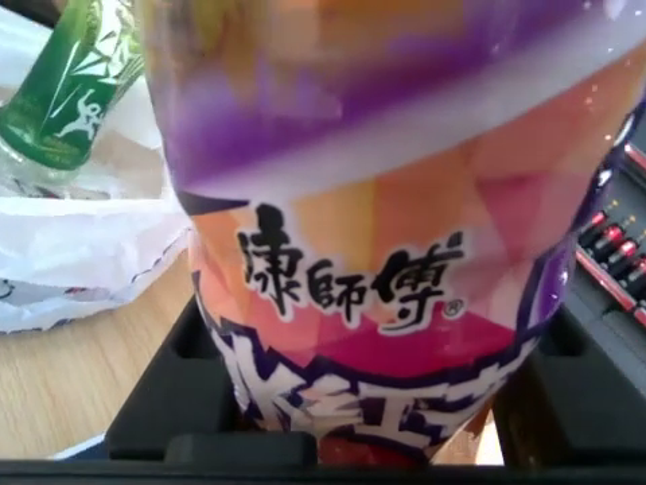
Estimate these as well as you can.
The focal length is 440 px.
Of the spot at (80, 394) and the spot at (353, 407), nearest the camera position is the spot at (353, 407).
Measured in 3D, the distance from the spot at (298, 353) to the spot at (175, 361) is 29 mm.
The camera is separated from the spot at (175, 361) by 81 mm.
The spot at (6, 313) lies at roughly 211 mm from the camera.
The spot at (432, 381) is at a depth of 66 mm.
With the spot at (298, 353) set to zero depth, the spot at (125, 341) sits at 204 mm.
